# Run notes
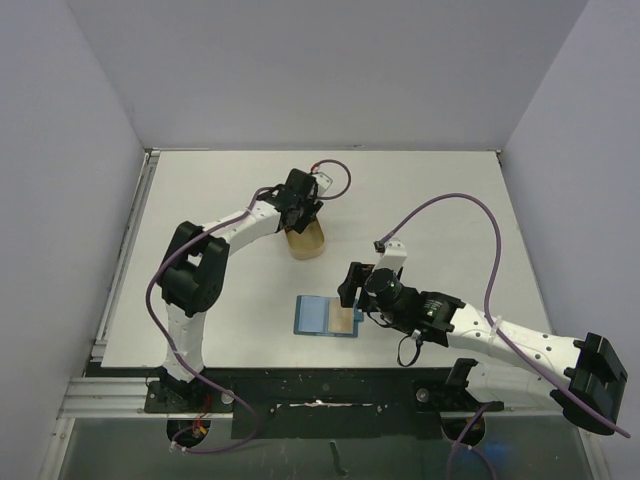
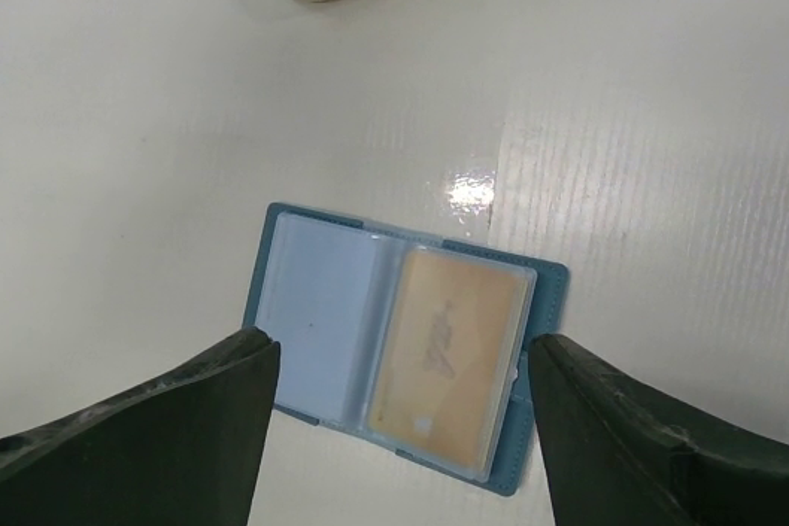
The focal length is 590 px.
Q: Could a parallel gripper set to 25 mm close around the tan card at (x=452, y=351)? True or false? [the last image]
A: false
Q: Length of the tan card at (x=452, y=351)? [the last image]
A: about 93 mm
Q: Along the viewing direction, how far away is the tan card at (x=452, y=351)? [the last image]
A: about 264 mm
